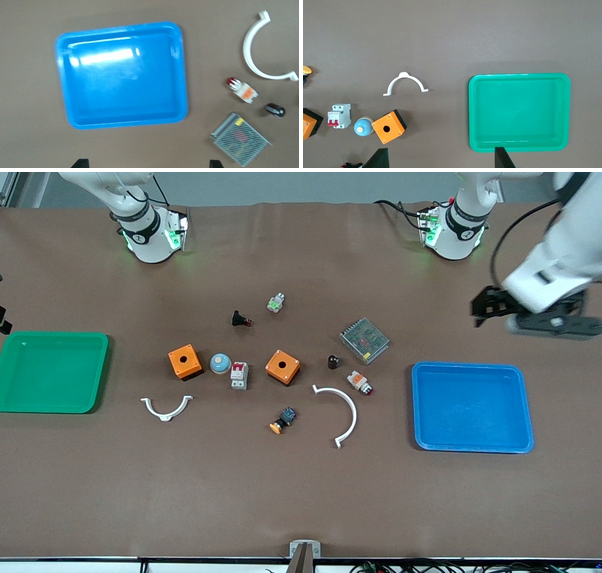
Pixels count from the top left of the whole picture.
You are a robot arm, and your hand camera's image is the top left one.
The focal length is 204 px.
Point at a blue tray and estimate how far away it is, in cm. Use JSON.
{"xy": [123, 74], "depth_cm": 56.7}
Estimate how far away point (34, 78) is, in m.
0.581
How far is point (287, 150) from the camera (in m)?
0.585
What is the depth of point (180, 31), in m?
0.543
